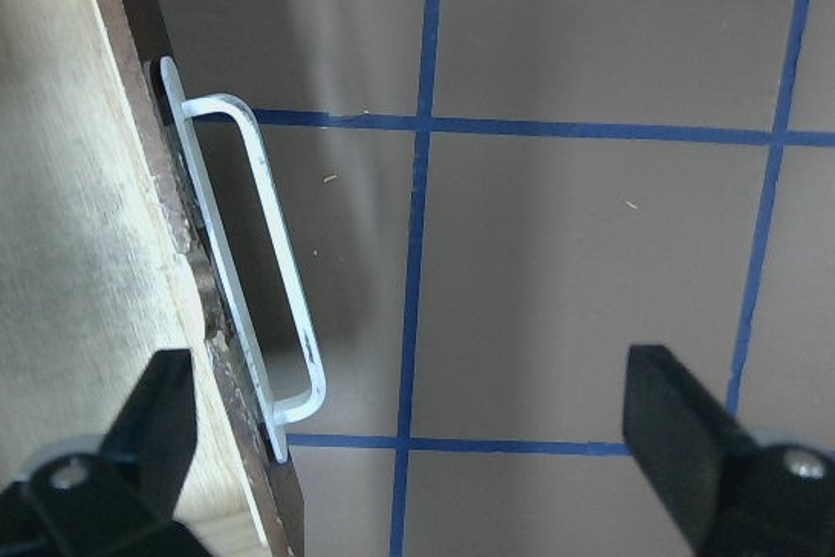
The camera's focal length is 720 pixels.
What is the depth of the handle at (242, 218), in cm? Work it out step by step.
Physical size ≈ 16.5 cm
Endpoints: (208, 96), (300, 418)
Size in pixels = √((300 - 208)² + (418 - 96)²) = 335 px
Depth = focal length · physical size / size in pixels = 720 · 16.5 / 335 = 35.5 cm
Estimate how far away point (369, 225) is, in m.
0.486
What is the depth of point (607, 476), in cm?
53.1
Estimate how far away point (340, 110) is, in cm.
46.9
